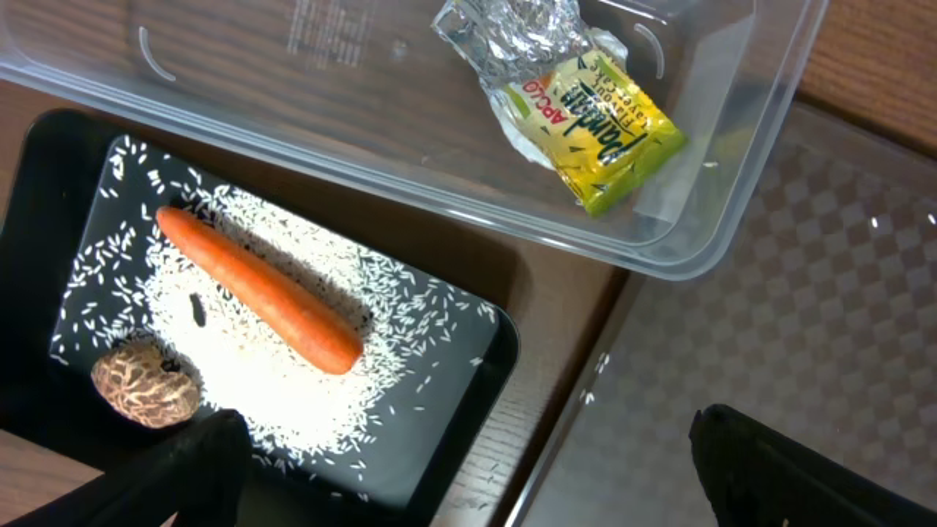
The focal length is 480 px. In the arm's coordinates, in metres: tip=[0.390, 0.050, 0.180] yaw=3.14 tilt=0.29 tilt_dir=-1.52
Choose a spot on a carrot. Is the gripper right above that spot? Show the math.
Carrot: at (308, 324)
Spot straight below the gripper: (475, 267)
Gap right in the image ≈ -0.092 m
Gap up in the image ≈ -0.027 m
Image right, in the arm's axes = (cos(yaw), sin(yaw)) = (cos(3.14), sin(3.14)) = (-1.000, 0.002)
Image up, in the arm's axes = (-sin(yaw), cos(yaw)) = (-0.002, -1.000)
Move = gap right × image right + gap up × image up = -0.092 × (-1.000, 0.002) + (-0.027) × (-0.002, -1.000) = (0.092, 0.027) m
Target = tip + move = (0.390, 0.050) + (0.092, 0.027) = (0.482, 0.077) m
Length of the move = √(0.092² + 0.027²) = 0.096 m
Lined up (within 0.02 m)? 0.096 ≥ 0.02, so no
